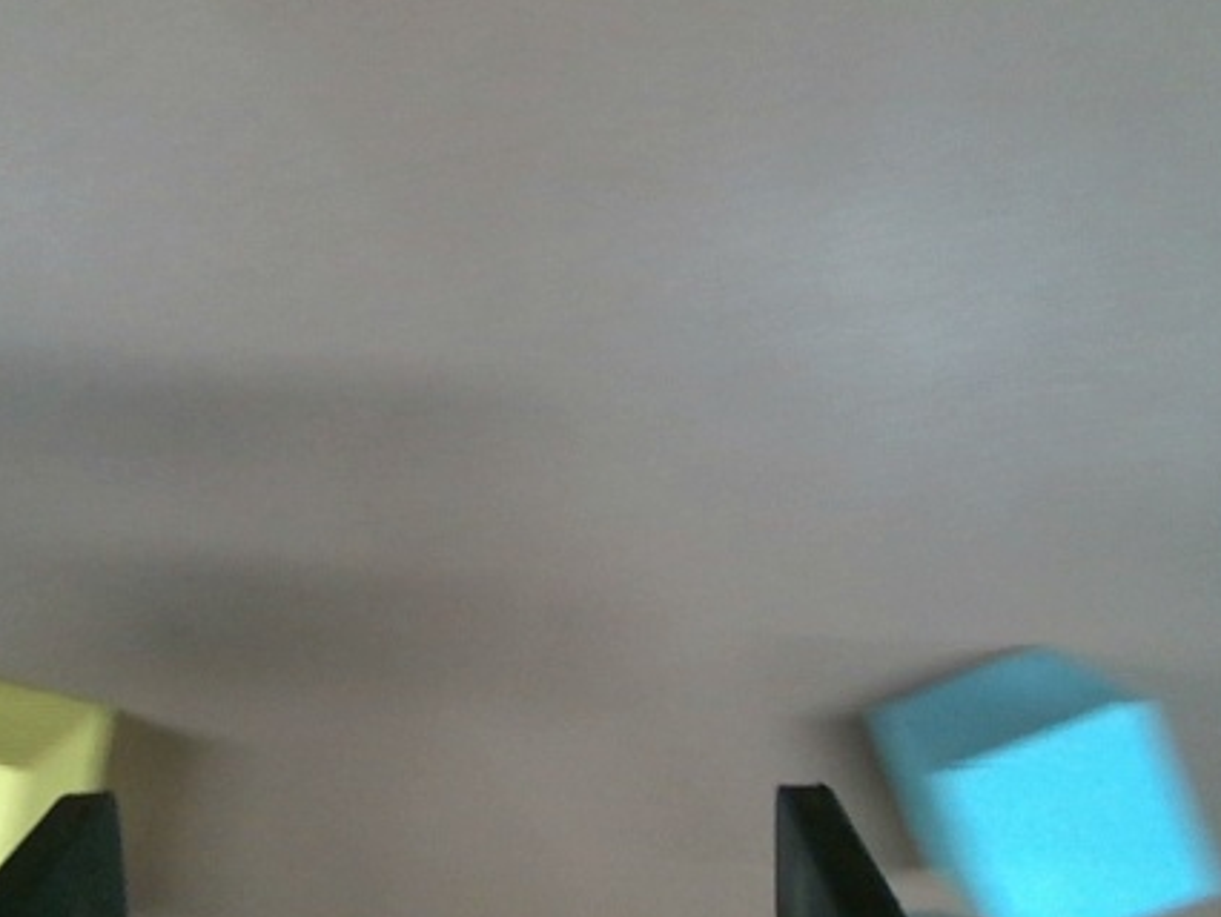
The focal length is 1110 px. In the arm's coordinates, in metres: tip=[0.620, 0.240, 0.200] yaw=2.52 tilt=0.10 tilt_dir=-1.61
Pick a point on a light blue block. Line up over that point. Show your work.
Light blue block: at (1050, 806)
Spot straight below the gripper: (521, 558)
Gap right in the picture ≈ 0.149 m
Gap up in the picture ≈ -0.060 m
Picture right, in the arm's axes = (cos(yaw), sin(yaw)) = (cos(2.52), sin(2.52)) = (-0.813, 0.582)
Picture up, in the arm's axes = (-sin(yaw), cos(yaw)) = (-0.582, -0.813)
Move = gap right × picture right + gap up × picture up = 0.149 × (-0.813, 0.582) + (-0.060) × (-0.582, -0.813) = (-0.086, 0.135) m
New position = tip + move = (0.620, 0.240) + (-0.086, 0.135) = (0.534, 0.375) m
Length of the move = √((-0.086)² + 0.135²) = 0.160 m
Already lined up (within 0.02 m)? 0.160 ≥ 0.02, so no
